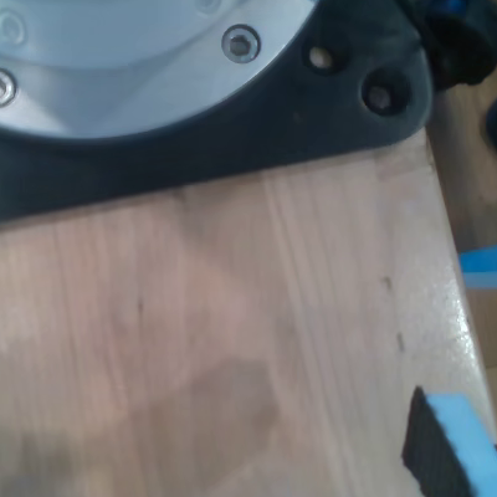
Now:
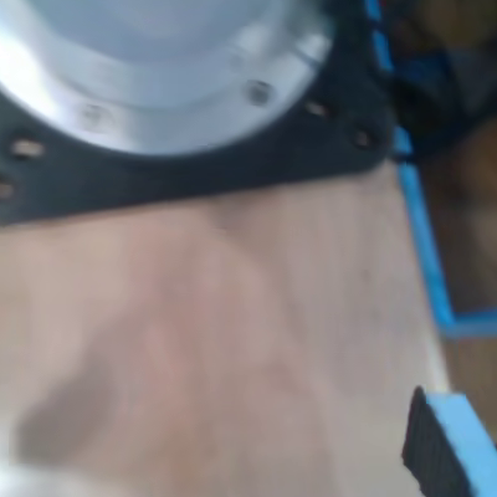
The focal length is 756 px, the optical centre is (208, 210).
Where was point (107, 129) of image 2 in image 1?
[16, 104]
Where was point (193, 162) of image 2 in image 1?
[141, 149]
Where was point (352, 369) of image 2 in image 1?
[372, 415]
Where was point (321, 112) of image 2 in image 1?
[324, 63]
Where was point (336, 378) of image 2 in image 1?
[350, 427]
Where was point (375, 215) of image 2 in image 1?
[399, 203]
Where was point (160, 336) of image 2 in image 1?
[110, 385]
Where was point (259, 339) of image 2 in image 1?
[245, 382]
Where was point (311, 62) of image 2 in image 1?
out of view
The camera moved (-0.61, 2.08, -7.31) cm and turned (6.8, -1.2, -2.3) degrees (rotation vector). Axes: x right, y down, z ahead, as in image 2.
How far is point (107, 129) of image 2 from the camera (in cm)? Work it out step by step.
In image 1: (16, 104)
Lens distortion: small
Without the rotation = (16, 104) rotated by (-6.8, 1.2, 2.3) degrees = (37, 188)
Shift in x = 37 - 107 = -70 px
Pixels from centre = 37 - 208 = -171 px
Depth = (focal length * move right - pixels from centre * move ahead) / shift = (756 * (-0.61) - (-171) * (-7.31)) / (-70) = (-461.16 - 1250.01) / (-70) = -1711.17 / (-70) = 24.4 cm
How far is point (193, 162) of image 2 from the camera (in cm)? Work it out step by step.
In image 1: (141, 149)
Lens distortion: small
Without the rotation = (141, 149) rotated by (-6.8, 1.2, 2.3) degrees = (158, 237)
Shift in y = 237 - 162 = 75 px
Pixels from centre = 237 - 210 = 27 px
Depth = (focal length * move down - pixels from centre * move ahead) / shift = (756 * 2.08 - 27 * (-7.31)) / 75 = (1572.48 - (-197.37)) / 75 = 1769.85 / 75 = 23.6 cm
